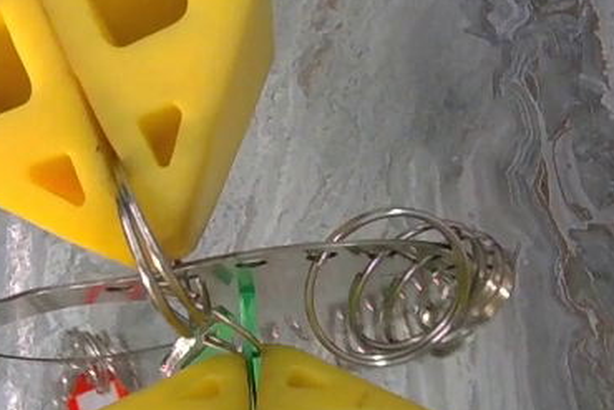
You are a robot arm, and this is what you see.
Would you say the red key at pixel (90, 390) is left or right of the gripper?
My answer: left.
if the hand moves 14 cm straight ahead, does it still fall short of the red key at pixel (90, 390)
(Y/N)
N.
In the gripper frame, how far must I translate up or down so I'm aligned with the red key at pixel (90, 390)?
Go 12.0 cm down.
